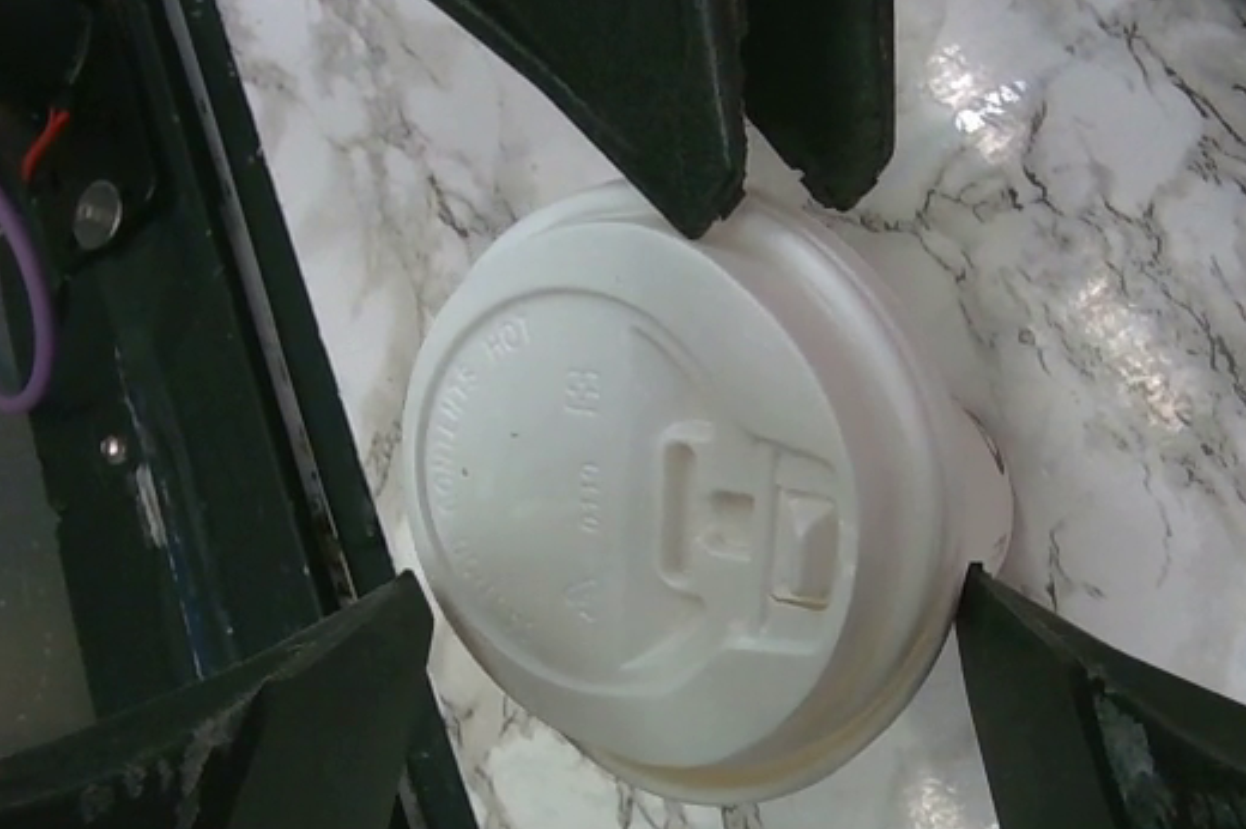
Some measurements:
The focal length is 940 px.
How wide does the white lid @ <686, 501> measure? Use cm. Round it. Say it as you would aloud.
eight centimetres
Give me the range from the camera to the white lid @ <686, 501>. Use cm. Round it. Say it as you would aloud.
thirteen centimetres
